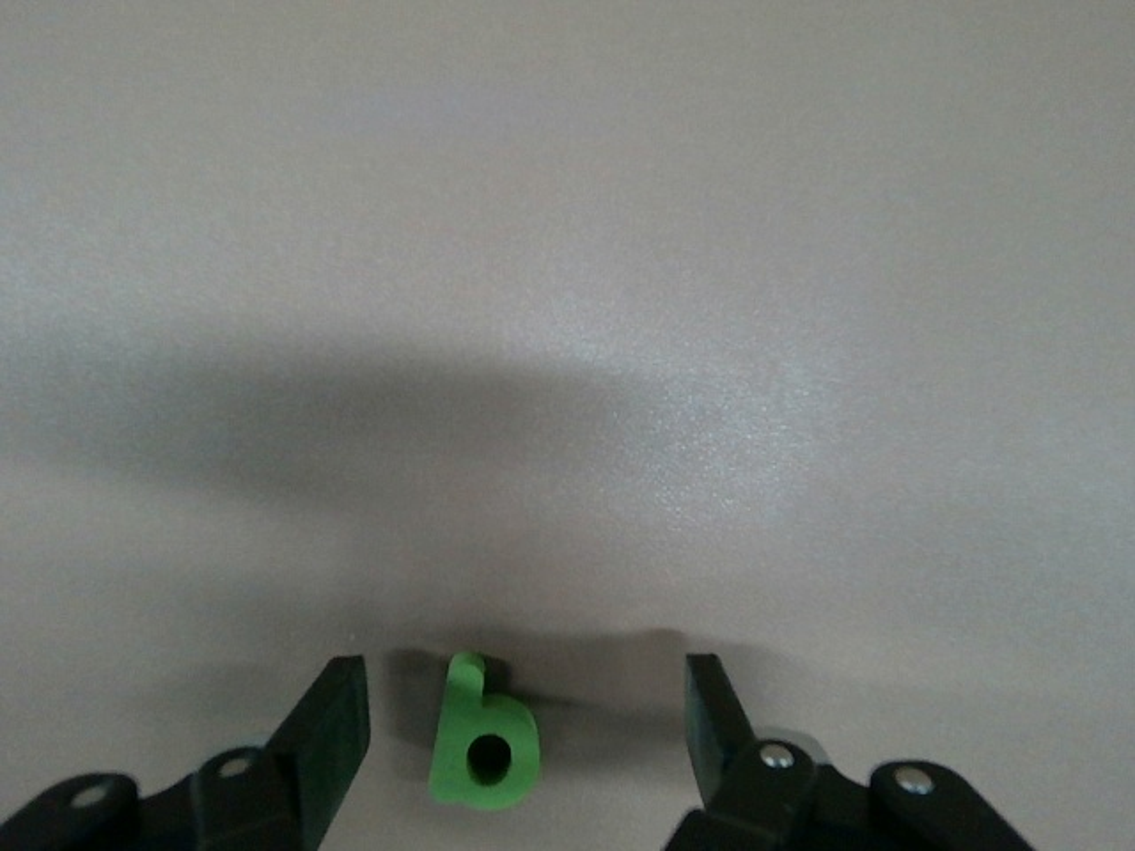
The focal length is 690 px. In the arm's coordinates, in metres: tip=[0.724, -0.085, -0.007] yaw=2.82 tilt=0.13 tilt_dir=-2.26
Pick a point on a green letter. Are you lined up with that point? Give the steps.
Green letter: pixel (483, 754)
Where the gripper would land: (526, 678)
Offset right in the picture ≈ -0.010 m
Offset up in the picture ≈ -0.016 m
Picture right, in the arm's axes = (cos(yaw), sin(yaw)) = (cos(2.82), sin(2.82)) = (-0.949, 0.316)
Picture up, in the arm's axes = (-sin(yaw), cos(yaw)) = (-0.316, -0.949)
Move = offset right × picture right + offset up × picture up = -0.010 × (-0.949, 0.316) + (-0.016) × (-0.316, -0.949) = (0.015, 0.012) m
New position = tip + move = (0.724, -0.085) + (0.015, 0.012) = (0.739, -0.073) m
Length of the move = √(0.015² + 0.012²) = 0.019 m
Lined up (within 0.02 m)? 0.019 < 0.02, so yes
